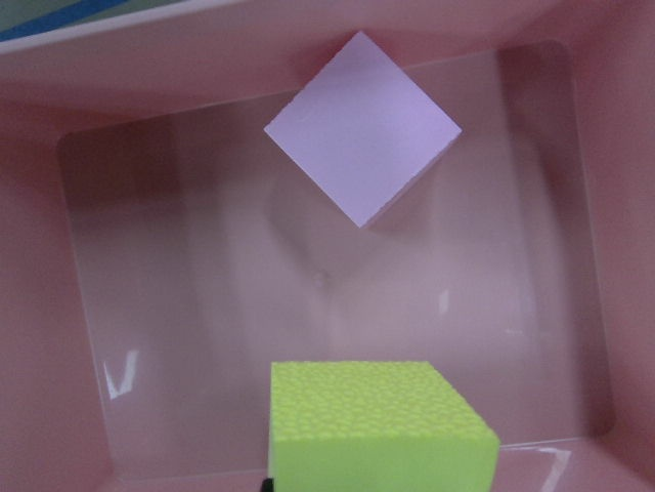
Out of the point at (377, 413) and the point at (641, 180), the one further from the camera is the point at (641, 180).
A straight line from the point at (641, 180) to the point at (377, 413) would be 17.2 centimeters long.
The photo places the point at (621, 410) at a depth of 25.6 centimeters.
